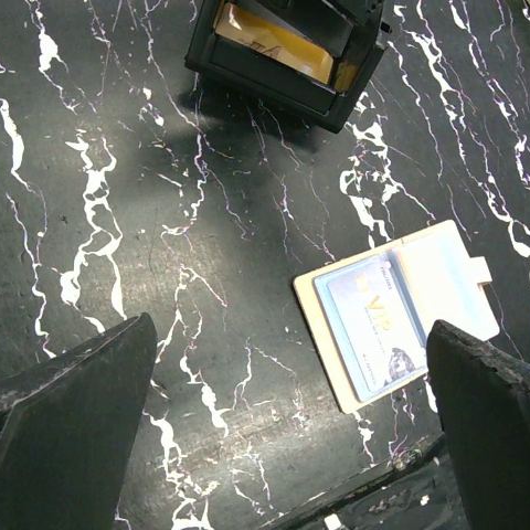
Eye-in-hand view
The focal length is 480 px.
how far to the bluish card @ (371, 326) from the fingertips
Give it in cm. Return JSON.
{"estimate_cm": 21.4}
